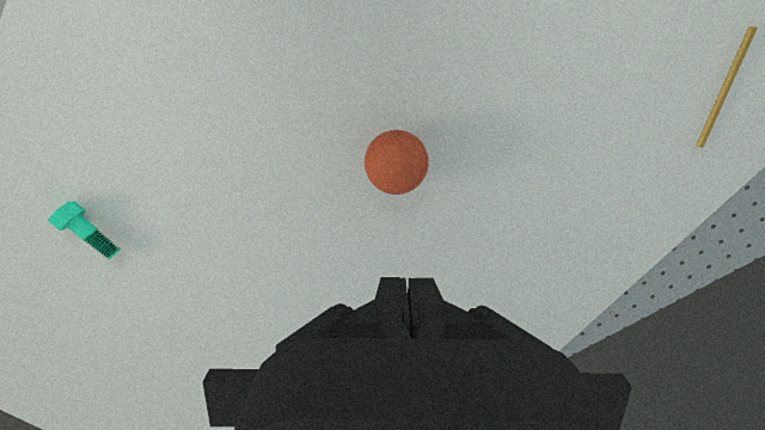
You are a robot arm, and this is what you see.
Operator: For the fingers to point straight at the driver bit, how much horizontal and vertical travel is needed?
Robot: 19.9 centimeters to the right, 6.4 centimeters up
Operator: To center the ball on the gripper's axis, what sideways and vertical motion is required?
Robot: 0.1 centimeters to the left, 2.5 centimeters up
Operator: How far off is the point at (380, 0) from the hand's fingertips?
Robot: About 18.1 centimeters
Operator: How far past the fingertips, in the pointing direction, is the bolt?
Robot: About 13.4 centimeters
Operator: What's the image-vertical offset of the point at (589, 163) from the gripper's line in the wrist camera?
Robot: 1.4 centimeters up
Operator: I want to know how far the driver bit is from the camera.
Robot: About 26.8 centimeters
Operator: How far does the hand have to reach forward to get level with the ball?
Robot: About 10.4 centimeters
